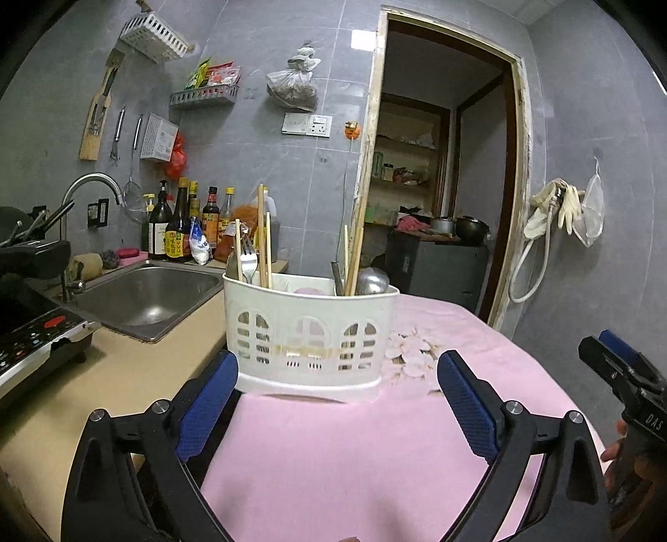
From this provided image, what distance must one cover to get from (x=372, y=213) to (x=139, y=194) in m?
1.716

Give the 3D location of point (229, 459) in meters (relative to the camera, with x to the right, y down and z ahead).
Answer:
(-0.088, 0.148, 0.161)

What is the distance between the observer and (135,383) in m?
0.207

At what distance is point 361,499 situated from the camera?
14.2cm

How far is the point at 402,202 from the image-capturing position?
2137mm

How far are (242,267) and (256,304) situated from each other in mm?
65

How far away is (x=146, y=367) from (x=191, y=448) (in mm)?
265

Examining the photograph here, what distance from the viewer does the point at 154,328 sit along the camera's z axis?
32.5cm

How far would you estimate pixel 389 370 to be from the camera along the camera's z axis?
13.14 inches

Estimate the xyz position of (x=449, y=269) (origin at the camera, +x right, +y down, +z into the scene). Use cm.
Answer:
(63.0, -6.3, 131.5)

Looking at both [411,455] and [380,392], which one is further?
[380,392]

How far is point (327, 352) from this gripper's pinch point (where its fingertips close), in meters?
0.122

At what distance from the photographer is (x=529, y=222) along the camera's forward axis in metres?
0.792

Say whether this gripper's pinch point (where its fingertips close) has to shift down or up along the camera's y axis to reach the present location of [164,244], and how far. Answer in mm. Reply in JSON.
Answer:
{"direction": "up", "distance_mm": 152}

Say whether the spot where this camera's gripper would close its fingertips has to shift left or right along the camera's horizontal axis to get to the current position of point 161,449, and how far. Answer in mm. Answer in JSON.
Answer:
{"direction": "left", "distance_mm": 47}

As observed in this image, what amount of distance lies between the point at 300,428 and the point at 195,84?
1069mm

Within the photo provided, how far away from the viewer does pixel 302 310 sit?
23.3 cm

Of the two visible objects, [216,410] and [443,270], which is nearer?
[216,410]

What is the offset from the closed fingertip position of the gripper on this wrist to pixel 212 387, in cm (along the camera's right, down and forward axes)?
(-4.7, 0.6, -4.6)

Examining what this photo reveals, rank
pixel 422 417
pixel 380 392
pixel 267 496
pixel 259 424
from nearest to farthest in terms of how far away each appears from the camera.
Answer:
1. pixel 267 496
2. pixel 259 424
3. pixel 422 417
4. pixel 380 392

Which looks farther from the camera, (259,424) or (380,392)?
(380,392)

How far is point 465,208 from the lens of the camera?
1.684 metres

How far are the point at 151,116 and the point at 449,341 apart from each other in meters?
1.082

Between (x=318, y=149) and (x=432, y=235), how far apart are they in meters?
0.842

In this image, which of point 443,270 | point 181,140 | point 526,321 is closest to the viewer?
point 181,140

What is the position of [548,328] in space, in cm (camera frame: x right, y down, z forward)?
(87.1, 19.2, 76.1)

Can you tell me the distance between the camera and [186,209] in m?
0.685
